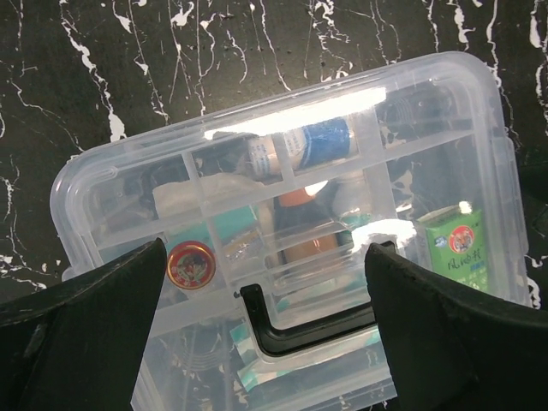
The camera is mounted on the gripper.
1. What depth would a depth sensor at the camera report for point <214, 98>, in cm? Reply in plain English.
From where the picture was taken, point <214, 98> is about 26.8 centimeters away.
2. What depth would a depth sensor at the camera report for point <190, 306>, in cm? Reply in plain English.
From where the picture was taken, point <190, 306> is about 16.2 centimeters away.
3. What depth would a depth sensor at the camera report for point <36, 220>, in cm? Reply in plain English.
From where the picture was taken, point <36, 220> is about 26.6 centimeters away.
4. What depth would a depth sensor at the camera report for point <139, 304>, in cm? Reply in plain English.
From where the picture was taken, point <139, 304> is about 12.0 centimeters away.
